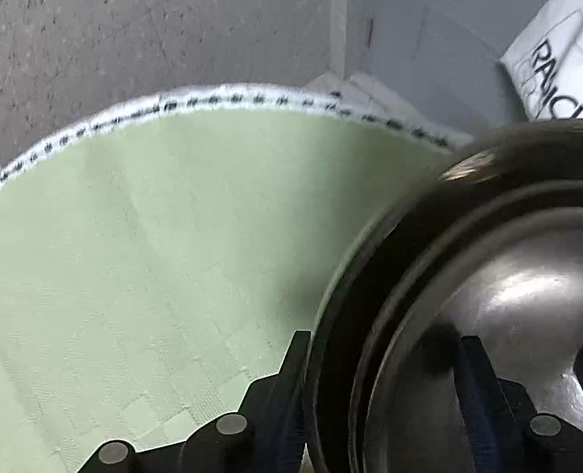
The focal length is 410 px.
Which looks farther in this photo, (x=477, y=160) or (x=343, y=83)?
(x=343, y=83)

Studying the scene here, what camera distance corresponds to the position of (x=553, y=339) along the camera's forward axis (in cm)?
12.4

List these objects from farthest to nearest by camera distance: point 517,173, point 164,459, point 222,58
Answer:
point 222,58 → point 517,173 → point 164,459

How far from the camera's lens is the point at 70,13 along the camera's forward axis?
1.538ft

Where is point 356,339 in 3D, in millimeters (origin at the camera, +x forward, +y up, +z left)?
(115, -29, -18)

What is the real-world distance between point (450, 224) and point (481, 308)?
1.26 inches

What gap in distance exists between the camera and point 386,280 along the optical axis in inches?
4.56

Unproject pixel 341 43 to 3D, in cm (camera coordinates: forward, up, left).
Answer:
(94.1, 47.7, -10.7)

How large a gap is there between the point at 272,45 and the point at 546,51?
21.77 inches

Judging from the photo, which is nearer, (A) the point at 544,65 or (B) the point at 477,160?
(B) the point at 477,160

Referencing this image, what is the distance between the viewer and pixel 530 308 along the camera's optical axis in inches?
4.87

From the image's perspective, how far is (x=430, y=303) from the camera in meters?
0.116

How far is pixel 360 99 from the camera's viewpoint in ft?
3.520

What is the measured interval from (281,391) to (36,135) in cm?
66.3

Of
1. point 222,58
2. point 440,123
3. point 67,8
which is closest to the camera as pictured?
point 67,8

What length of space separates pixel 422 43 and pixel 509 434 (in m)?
0.899

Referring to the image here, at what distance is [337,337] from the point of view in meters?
0.114

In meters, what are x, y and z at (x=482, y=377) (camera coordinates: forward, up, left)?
(0.096, -0.038, -0.049)

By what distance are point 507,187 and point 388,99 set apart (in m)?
1.015

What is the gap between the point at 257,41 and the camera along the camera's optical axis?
2.571 feet

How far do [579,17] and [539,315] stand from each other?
0.624m

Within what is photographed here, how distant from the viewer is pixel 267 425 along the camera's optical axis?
0.092 metres

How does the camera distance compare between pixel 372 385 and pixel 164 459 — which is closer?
pixel 164 459
